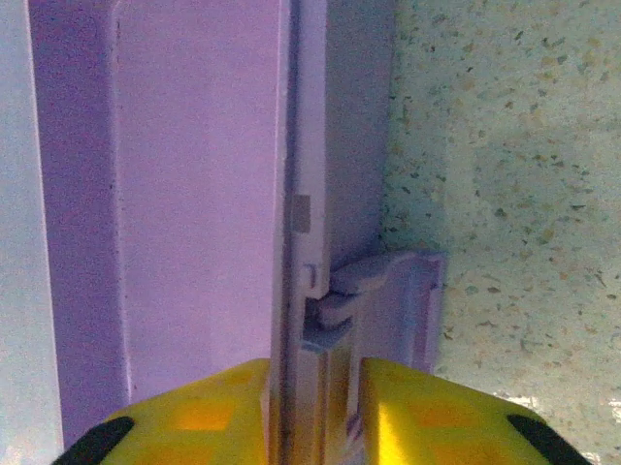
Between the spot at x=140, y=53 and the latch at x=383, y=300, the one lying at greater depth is the spot at x=140, y=53.
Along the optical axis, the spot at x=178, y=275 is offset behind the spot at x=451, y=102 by 6.4 centimetres.
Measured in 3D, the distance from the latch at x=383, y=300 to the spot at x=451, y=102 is 6.6 centimetres.
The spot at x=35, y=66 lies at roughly 16.4 centimetres from the camera.
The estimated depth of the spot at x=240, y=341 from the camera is 17.0 centimetres.
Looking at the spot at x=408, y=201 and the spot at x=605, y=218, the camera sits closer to the spot at x=605, y=218.
